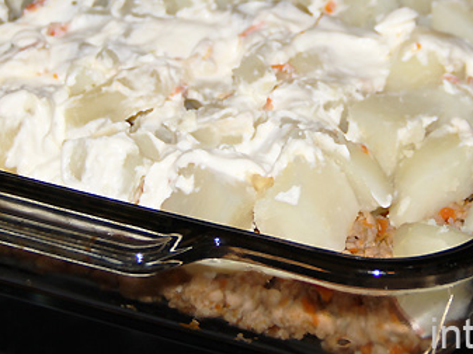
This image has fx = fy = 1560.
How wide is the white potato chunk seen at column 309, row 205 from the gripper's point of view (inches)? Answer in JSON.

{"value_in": 1.4}

